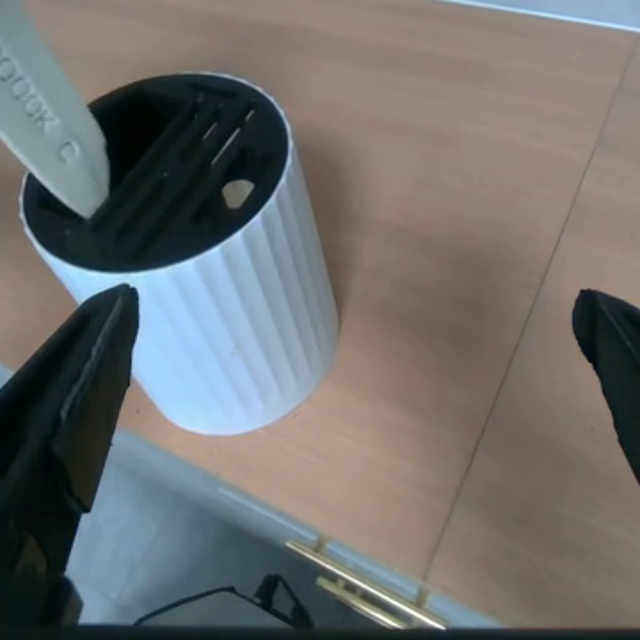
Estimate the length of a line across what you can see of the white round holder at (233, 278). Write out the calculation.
Real size ~ 23.1 cm
Endpoints: (97, 100), (316, 387)
Apparent size = sqrt((316 - 97)**2 + (387 - 100)**2) = 361 px
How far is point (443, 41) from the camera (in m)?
0.659
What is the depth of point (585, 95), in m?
0.585
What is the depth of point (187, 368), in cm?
34.3
